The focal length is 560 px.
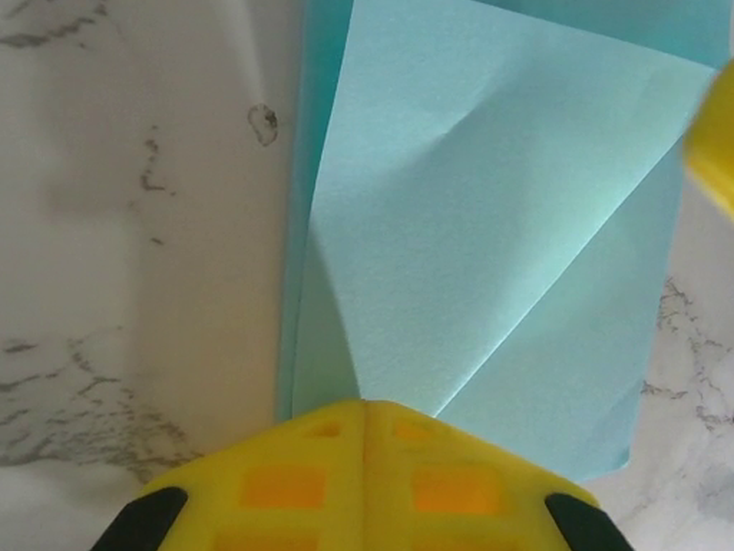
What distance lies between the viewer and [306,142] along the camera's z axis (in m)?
0.076

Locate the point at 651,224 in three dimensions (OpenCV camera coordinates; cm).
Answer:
(6.3, -1.1, 12.5)

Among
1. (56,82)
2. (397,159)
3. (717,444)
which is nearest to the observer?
(56,82)

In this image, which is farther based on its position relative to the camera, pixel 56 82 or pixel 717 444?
pixel 717 444

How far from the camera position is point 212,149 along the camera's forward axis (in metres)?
0.070

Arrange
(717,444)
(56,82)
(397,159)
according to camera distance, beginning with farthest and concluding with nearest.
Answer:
(717,444) → (397,159) → (56,82)

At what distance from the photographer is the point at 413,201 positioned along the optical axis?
0.087 m

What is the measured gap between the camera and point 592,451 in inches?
5.36

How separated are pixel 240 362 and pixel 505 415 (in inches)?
2.37

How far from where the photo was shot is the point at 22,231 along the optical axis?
61mm

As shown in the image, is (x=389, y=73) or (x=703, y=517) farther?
(x=703, y=517)

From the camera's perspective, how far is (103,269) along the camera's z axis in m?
0.066

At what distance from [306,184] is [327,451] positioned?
3.6cm

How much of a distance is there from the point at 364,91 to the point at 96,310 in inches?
1.79

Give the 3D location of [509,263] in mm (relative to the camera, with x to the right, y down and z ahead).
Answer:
(26, -2, 103)

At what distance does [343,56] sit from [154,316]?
4.2cm

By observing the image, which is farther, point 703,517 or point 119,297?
point 703,517

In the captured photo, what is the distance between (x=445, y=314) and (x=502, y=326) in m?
0.015

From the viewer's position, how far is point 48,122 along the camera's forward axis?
2.34 inches

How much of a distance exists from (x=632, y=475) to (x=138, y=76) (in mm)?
150

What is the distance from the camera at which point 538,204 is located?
102mm

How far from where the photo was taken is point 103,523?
0.245 feet

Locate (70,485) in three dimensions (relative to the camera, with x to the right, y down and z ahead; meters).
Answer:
(-0.038, 0.027, 0.071)
